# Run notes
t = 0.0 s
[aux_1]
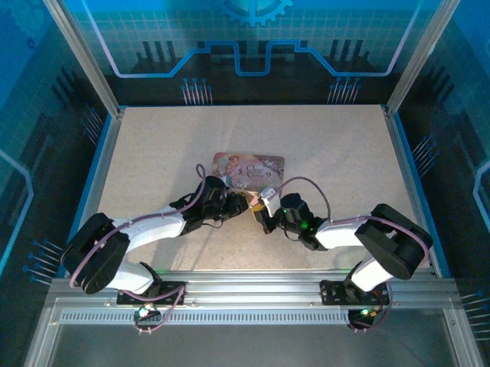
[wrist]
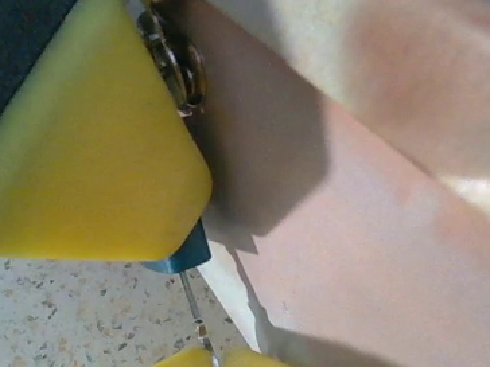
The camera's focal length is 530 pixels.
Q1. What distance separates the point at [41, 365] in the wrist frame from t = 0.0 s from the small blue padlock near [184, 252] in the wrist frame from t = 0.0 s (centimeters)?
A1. 10.5 centimetres

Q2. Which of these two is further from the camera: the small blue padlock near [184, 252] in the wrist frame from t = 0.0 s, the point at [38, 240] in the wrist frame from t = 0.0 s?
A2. the small blue padlock near [184, 252] in the wrist frame from t = 0.0 s

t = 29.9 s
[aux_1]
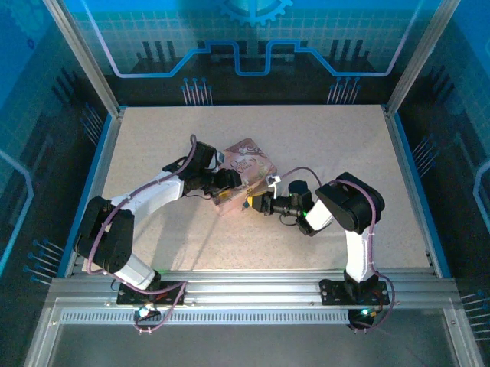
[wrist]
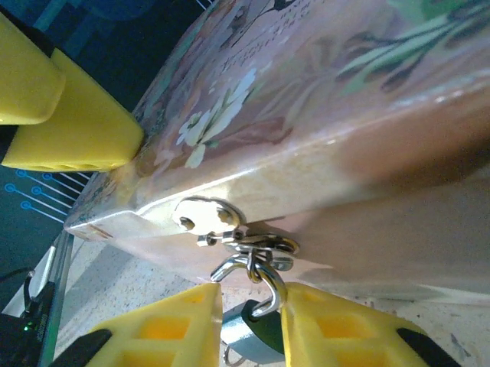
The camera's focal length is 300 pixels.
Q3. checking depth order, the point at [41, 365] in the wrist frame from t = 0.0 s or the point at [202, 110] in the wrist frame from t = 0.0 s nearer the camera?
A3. the point at [202, 110] in the wrist frame from t = 0.0 s

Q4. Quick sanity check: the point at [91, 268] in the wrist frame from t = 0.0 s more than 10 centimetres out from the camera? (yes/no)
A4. yes

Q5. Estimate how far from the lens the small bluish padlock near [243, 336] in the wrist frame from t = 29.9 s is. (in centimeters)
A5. 9.7 centimetres

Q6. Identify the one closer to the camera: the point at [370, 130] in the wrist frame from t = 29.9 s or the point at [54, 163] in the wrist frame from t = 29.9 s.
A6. the point at [370, 130] in the wrist frame from t = 29.9 s

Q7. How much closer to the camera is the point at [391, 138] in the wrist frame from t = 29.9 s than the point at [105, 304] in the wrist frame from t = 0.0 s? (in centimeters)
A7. 12.9 centimetres

